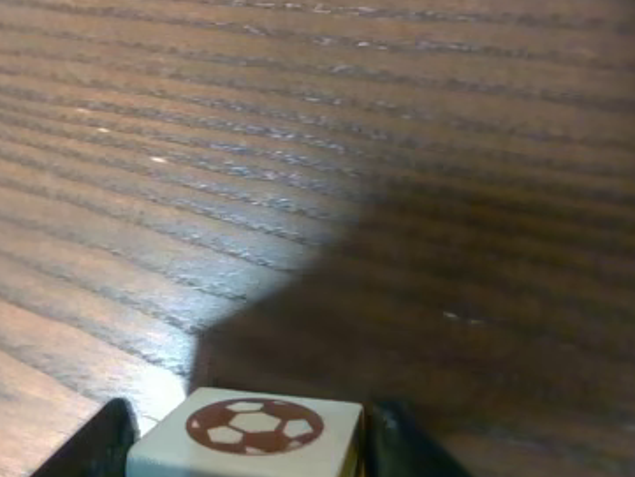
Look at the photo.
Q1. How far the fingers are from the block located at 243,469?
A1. ~0.8 inches.

